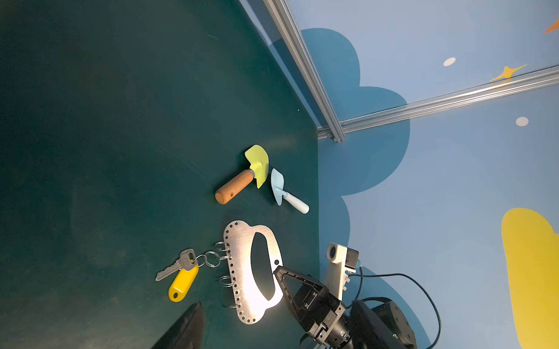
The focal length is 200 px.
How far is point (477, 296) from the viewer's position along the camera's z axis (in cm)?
53.2

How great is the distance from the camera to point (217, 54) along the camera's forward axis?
348 millimetres

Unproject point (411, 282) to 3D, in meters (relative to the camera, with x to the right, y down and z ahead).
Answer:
(0.405, 0.313, 0.602)

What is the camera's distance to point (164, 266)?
0.723 ft

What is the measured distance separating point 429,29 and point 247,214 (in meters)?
0.555

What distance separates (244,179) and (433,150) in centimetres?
66.2

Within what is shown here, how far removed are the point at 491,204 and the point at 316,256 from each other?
515 millimetres

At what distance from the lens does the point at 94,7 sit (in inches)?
7.99

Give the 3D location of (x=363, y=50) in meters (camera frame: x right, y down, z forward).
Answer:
(0.208, -0.284, 0.540)

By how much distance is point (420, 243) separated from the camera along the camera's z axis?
2.041ft

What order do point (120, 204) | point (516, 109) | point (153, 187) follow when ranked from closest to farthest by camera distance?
point (120, 204) → point (153, 187) → point (516, 109)

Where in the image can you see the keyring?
(239, 260)

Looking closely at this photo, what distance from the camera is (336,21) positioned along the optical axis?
1.566 ft

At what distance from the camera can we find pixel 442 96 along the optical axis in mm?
681

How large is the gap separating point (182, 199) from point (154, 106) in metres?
0.105

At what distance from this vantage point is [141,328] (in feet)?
0.624

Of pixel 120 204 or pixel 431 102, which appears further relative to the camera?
pixel 431 102

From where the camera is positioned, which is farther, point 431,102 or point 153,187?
point 431,102
